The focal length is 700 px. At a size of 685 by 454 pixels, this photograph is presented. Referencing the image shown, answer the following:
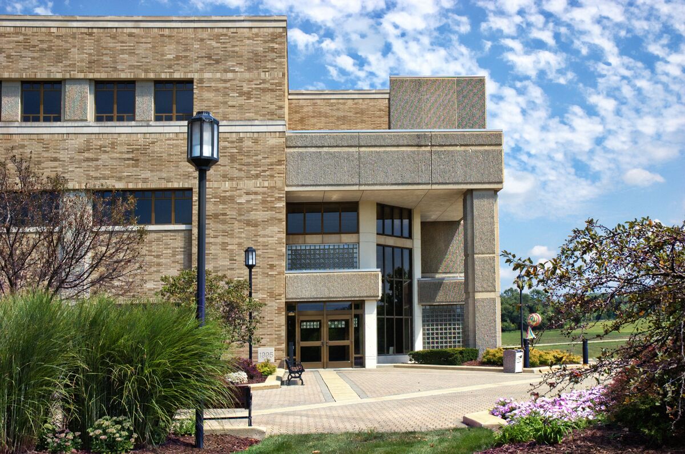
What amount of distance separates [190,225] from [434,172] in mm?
10837

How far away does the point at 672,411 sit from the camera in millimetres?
6797

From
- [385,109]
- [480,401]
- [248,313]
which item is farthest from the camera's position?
[385,109]

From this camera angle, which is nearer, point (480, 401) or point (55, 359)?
point (55, 359)

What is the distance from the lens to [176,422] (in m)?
9.73

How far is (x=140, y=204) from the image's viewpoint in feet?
97.7

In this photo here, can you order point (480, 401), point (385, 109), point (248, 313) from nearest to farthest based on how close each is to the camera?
point (480, 401), point (248, 313), point (385, 109)

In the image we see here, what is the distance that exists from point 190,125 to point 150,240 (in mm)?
19936

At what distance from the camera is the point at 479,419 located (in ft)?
37.8

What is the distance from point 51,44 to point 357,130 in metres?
13.6

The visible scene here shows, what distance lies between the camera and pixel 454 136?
3098cm

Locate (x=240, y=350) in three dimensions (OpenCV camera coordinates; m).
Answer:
(-4.26, 5.15, 29.03)

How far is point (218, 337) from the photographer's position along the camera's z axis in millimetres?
9492

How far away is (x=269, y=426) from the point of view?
490 inches

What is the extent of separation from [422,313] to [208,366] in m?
26.1

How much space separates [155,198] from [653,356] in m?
25.2

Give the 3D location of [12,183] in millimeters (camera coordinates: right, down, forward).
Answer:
(-10966, -1441, 23172)

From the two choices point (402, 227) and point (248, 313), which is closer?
point (248, 313)

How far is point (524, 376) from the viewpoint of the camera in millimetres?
24094

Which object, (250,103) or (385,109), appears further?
(385,109)

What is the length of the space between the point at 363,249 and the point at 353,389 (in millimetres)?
13148

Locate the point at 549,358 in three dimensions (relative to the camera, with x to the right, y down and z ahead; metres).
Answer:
(7.96, 5.07, 26.84)

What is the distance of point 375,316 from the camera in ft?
103
